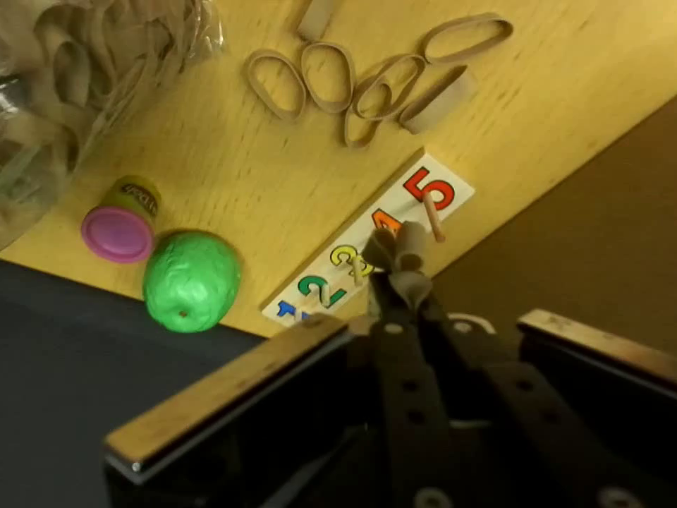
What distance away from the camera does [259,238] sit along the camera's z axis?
1.411ft

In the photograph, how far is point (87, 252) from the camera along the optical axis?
44.3 cm

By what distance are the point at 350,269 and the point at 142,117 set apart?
0.202 m

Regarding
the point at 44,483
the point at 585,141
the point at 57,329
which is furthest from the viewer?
the point at 57,329

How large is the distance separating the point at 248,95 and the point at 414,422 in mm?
308

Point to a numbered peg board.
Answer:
[369,229]

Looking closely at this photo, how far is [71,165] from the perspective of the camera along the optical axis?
229mm

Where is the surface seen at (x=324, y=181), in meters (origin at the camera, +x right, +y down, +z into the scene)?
(-0.011, -0.055, 0.394)

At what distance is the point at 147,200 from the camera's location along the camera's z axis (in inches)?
15.09

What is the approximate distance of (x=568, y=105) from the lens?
0.353m

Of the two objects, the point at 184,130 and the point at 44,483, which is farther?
the point at 44,483

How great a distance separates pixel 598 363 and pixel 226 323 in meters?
0.421

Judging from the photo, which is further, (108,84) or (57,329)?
(57,329)

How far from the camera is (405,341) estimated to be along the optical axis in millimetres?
118

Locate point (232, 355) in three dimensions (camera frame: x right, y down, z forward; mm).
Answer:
(-106, 101, 510)

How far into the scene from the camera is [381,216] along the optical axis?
0.402 meters

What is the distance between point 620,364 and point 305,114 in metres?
0.290

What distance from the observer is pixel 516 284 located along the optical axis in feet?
1.224
